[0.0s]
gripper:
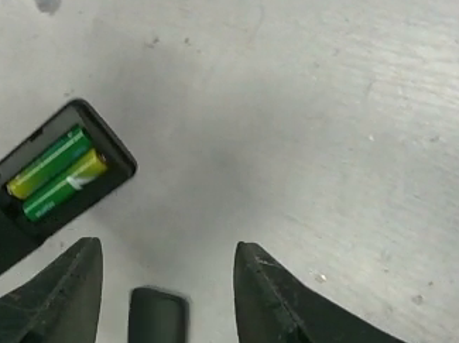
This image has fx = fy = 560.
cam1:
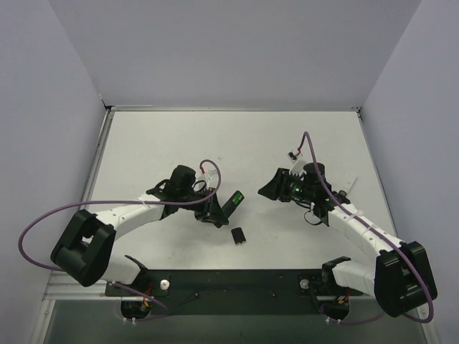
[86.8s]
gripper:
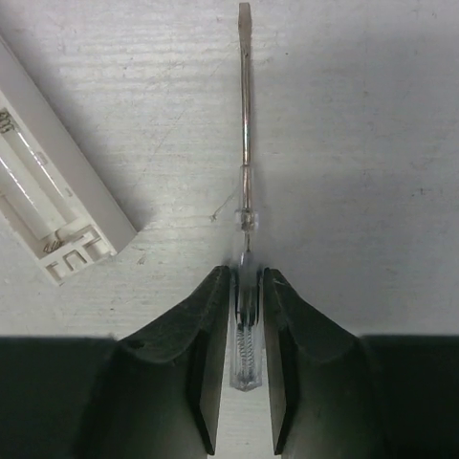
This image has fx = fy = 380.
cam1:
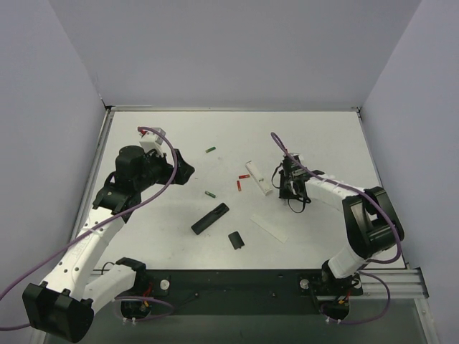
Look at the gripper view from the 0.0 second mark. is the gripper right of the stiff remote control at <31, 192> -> yes
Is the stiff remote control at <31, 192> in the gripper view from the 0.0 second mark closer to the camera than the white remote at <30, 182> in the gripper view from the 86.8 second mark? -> no
